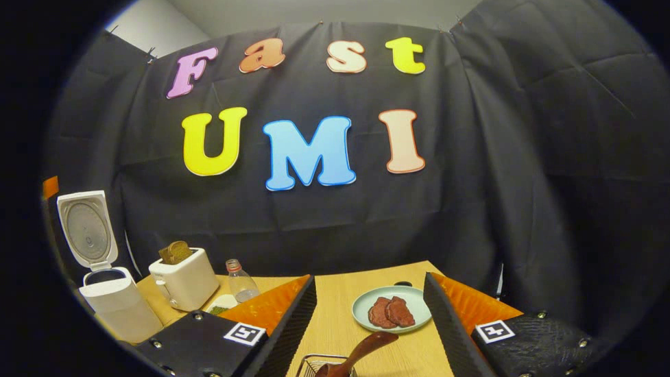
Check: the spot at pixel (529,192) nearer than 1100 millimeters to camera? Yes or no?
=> yes
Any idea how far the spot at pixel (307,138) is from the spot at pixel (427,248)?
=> About 697 millimeters.
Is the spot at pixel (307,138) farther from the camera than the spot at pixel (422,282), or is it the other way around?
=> The spot at pixel (307,138) is further away.
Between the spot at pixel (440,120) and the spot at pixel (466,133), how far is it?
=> 132 millimeters or so.
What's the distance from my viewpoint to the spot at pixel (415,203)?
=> 820 millimeters from the camera.
